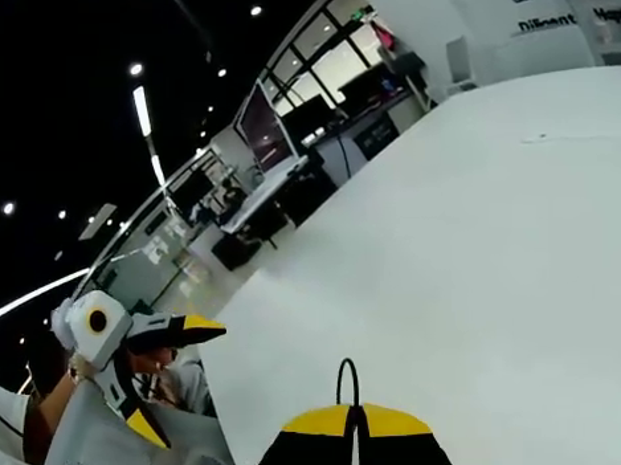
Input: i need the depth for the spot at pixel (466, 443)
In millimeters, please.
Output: About 109 mm
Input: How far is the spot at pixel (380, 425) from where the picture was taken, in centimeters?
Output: About 7.3 cm
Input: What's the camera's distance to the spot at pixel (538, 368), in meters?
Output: About 0.112 m
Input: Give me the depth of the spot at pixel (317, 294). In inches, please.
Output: About 14.3 in
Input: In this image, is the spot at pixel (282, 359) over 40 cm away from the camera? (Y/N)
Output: N
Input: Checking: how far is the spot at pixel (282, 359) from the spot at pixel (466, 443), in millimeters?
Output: About 225 mm
